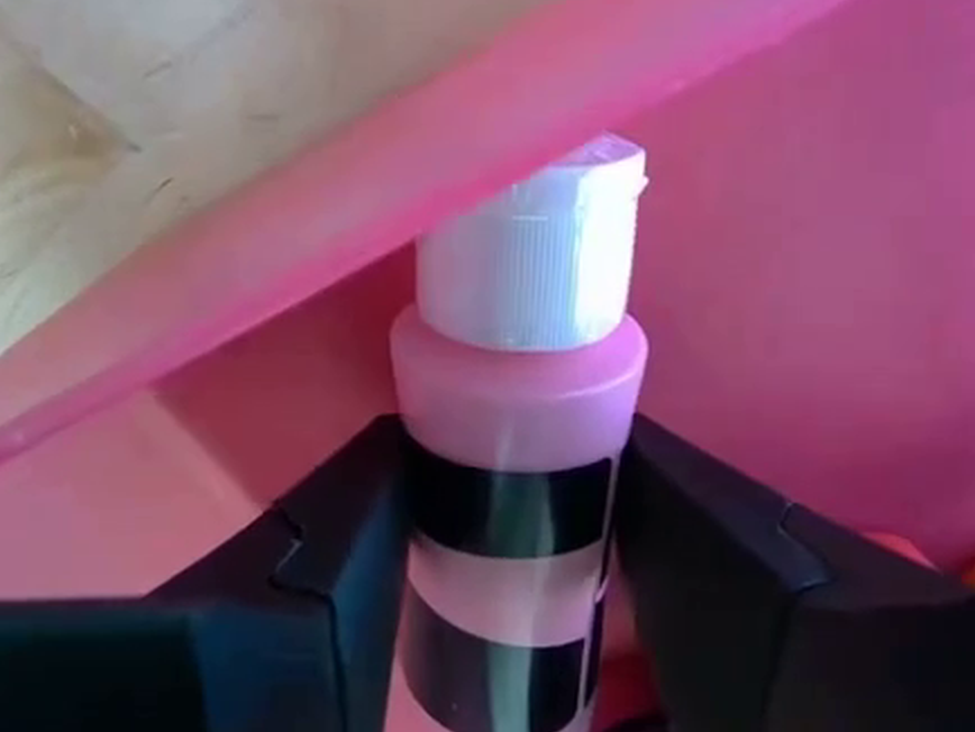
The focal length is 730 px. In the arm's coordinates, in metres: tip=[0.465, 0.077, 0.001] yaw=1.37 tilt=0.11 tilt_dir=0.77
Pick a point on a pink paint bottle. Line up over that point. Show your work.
Pink paint bottle: pixel (520, 344)
Going straight down, the gripper lands at: (524, 452)
Offset right in the image ≈ -0.004 m
Offset up in the image ≈ 0.026 m
Image right, in the arm's axes = (cos(yaw), sin(yaw)) = (cos(1.37), sin(1.37)) = (0.199, 0.980)
Image up, in the arm's axes = (-sin(yaw), cos(yaw)) = (-0.980, 0.199)
Move = offset right × image right + offset up × image up = -0.004 × (0.199, 0.980) + 0.026 × (-0.980, 0.199) = (-0.026, 0.001) m
New position = tip + move = (0.465, 0.077) + (-0.026, 0.001) = (0.439, 0.078) m
Distance to move = √((-0.026)² + 0.001²) = 0.026 m
Already lined up (within 0.02 m)? 0.026 ≥ 0.02, so no
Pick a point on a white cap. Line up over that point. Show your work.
White cap: pixel (526, 263)
Going straight down, the gripper lands at: (524, 452)
Offset right in the image ≈ -0.004 m
Offset up in the image ≈ 0.035 m
Image right, in the arm's axes = (cos(yaw), sin(yaw)) = (cos(1.37), sin(1.37)) = (0.199, 0.980)
Image up, in the arm's axes = (-sin(yaw), cos(yaw)) = (-0.980, 0.199)
Move = offset right × image right + offset up × image up = -0.004 × (0.199, 0.980) + 0.035 × (-0.980, 0.199) = (-0.035, 0.003) m
New position = tip + move = (0.465, 0.077) + (-0.035, 0.003) = (0.430, 0.080) m
Distance to move = √((-0.035)² + 0.003²) = 0.035 m
Already lined up (within 0.02 m)? 0.035 ≥ 0.02, so no
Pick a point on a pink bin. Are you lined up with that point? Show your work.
Pink bin: pixel (904, 288)
Going straight down, the gripper lands at: (524, 452)
Offset right in the image ≈ 0.059 m
Offset up in the image ≈ 0.022 m
Image right, in the arm's axes = (cos(yaw), sin(yaw)) = (cos(1.37), sin(1.37)) = (0.199, 0.980)
Image up, in the arm's axes = (-sin(yaw), cos(yaw)) = (-0.980, 0.199)
Move = offset right × image right + offset up × image up = 0.059 × (0.199, 0.980) + 0.022 × (-0.980, 0.199) = (-0.010, 0.062) m
New position = tip + move = (0.465, 0.077) + (-0.010, 0.062) = (0.455, 0.139) m
Distance to move = √((-0.010)² + 0.062²) = 0.063 m
Lined up (within 0.02 m)? 0.063 ≥ 0.02, so no
